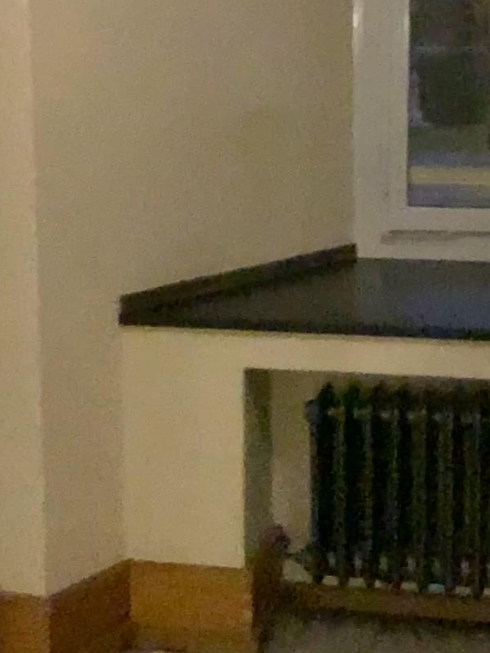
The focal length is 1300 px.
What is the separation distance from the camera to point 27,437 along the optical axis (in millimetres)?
3217

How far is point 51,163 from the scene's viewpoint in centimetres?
314

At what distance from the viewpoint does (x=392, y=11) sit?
4.04 meters

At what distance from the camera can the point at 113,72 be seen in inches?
130

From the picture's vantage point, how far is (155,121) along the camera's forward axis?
3.45 meters

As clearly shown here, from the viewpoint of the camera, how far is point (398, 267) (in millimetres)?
4137

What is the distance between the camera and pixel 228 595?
3461 millimetres
